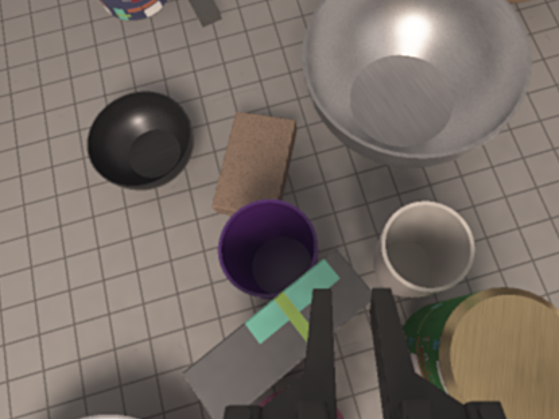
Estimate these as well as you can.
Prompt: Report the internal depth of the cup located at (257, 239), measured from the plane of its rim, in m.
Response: 0.071

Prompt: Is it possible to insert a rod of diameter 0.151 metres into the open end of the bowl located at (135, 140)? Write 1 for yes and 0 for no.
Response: 0

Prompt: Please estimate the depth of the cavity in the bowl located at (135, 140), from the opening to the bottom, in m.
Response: 0.028

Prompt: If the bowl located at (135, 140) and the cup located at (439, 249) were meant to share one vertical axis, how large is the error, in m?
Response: 0.226

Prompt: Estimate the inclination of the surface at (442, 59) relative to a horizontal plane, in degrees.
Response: 36

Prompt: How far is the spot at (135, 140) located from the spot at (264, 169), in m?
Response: 0.120

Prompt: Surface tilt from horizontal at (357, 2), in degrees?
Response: 73

